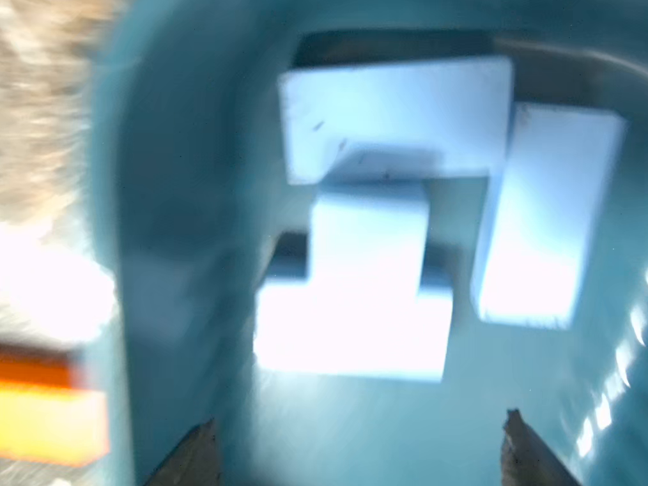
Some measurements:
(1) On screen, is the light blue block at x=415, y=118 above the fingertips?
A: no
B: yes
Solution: B: yes
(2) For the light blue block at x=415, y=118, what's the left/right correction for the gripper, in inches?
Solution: Right: 0.6 inches.
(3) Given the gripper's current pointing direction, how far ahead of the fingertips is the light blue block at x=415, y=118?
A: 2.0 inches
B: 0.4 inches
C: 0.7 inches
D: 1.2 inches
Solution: A: 2.0 inches
